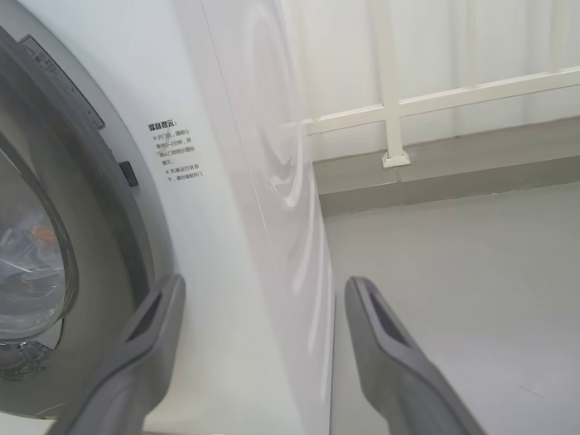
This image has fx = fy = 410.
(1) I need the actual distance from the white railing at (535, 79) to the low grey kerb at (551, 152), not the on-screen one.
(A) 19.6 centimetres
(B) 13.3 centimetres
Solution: A
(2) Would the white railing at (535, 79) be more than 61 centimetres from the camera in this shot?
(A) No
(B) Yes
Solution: B
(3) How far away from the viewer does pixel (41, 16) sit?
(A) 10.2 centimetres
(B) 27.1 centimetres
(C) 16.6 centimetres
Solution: B
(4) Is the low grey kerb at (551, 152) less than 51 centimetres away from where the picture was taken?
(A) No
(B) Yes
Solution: A
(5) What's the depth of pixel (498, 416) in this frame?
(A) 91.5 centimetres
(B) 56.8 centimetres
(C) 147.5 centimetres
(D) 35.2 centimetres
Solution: B
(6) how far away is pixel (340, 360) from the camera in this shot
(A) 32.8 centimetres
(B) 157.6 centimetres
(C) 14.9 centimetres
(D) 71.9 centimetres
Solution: D
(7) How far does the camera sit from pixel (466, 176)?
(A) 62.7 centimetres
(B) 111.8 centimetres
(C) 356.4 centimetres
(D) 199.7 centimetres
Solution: B
